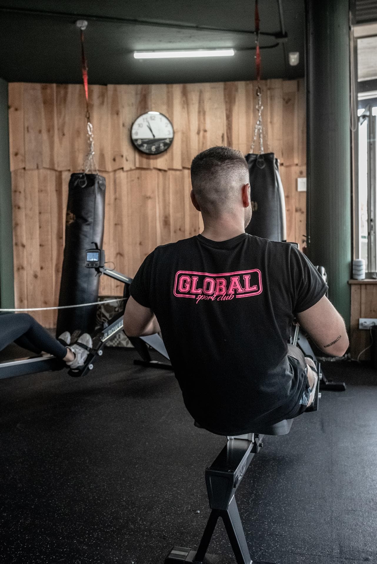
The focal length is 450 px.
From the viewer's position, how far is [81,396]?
287 cm

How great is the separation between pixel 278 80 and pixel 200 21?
1366 millimetres

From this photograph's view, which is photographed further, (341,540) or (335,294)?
(335,294)

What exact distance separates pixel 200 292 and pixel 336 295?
108 inches

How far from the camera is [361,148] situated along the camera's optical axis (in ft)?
12.8

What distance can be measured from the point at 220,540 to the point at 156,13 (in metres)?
3.72

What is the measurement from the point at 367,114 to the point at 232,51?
4.48 feet

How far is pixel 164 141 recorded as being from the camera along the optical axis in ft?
16.1

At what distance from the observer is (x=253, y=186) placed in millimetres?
3230

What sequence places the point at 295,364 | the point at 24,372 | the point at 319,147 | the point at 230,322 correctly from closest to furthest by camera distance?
the point at 230,322 → the point at 295,364 → the point at 24,372 → the point at 319,147

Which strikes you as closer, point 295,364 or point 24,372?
point 295,364

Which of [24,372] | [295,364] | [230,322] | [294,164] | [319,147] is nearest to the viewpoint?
[230,322]

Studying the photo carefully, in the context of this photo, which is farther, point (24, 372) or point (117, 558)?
point (24, 372)

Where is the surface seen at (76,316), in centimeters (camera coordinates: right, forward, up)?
(-93, 371, -29)

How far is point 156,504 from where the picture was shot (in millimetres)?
1612

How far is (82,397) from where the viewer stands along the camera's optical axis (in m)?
2.84

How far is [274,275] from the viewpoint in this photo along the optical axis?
1.08m

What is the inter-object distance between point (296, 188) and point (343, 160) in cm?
127

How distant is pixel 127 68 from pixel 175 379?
3237 mm

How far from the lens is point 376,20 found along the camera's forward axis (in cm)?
346

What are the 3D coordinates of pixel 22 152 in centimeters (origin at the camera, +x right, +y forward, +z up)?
(-186, 501, 146)

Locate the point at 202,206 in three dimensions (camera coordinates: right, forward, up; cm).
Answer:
(4, 121, 20)

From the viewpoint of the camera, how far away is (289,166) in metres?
4.79
